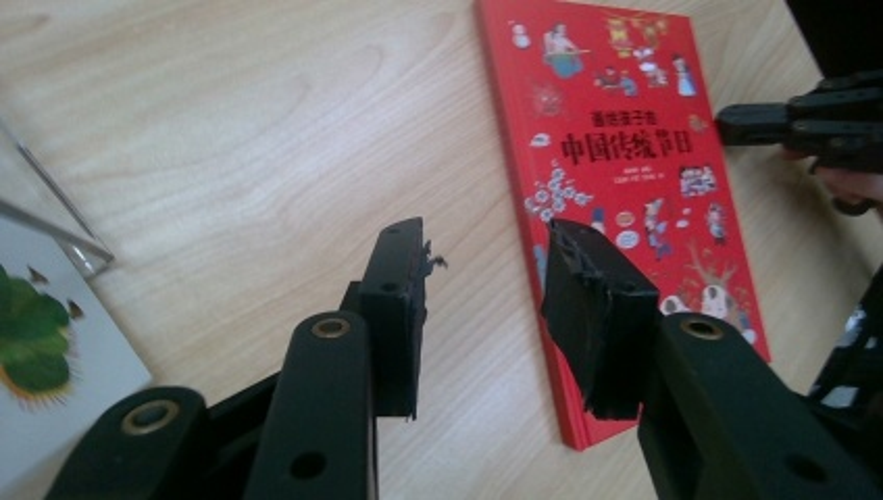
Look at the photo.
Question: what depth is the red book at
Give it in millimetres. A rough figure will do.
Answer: 269

